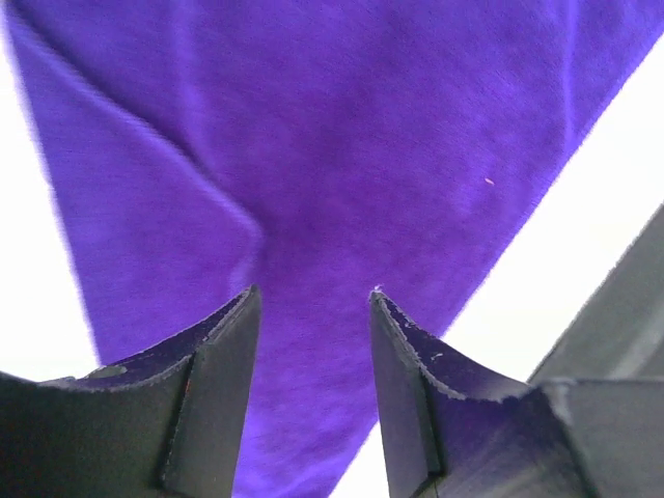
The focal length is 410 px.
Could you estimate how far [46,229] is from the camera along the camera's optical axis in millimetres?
206

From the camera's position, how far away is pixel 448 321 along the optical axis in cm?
25.6

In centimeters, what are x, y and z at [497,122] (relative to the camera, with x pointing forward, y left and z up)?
(22.8, -9.4, 7.3)

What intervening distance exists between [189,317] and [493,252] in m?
0.184

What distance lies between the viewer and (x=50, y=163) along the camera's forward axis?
199 mm

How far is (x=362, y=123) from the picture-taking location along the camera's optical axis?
216 millimetres

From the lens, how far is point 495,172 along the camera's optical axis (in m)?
0.236

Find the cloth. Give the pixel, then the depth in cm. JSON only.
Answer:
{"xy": [343, 156], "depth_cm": 21.9}

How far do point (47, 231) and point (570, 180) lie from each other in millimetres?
296

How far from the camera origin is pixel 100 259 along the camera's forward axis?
0.702ft

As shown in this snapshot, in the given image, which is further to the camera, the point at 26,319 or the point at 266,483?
the point at 266,483

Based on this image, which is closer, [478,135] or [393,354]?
[393,354]

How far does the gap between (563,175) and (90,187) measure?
26.6 cm

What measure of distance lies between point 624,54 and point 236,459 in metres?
0.284

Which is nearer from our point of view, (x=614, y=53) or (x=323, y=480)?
(x=614, y=53)

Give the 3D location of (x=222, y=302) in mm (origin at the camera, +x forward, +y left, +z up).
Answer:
(229, 61, -29)

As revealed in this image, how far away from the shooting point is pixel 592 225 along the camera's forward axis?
255 millimetres

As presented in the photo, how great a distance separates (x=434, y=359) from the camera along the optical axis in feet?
0.280
